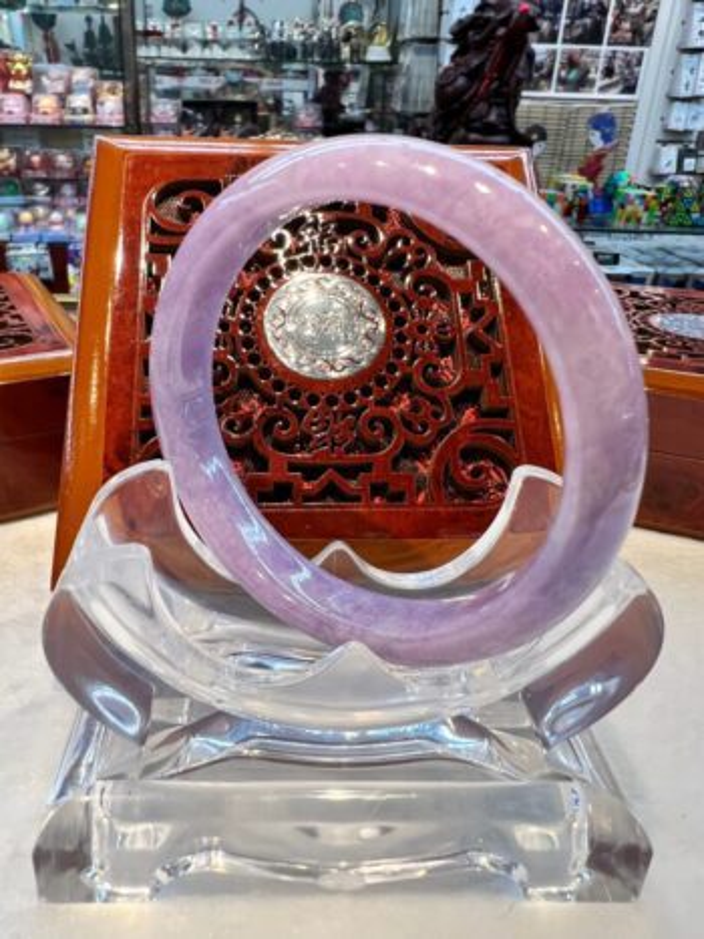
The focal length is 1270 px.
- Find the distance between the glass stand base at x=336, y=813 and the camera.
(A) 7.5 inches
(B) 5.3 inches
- (A) 7.5 inches
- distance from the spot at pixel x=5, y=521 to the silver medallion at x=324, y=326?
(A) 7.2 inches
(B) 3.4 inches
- (B) 3.4 inches
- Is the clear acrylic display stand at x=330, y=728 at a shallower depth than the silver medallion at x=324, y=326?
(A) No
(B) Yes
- (B) Yes
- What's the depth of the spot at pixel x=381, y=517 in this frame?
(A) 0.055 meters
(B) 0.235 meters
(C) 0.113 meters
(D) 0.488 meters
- (B) 0.235 meters
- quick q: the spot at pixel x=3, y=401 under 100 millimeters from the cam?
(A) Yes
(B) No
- (B) No
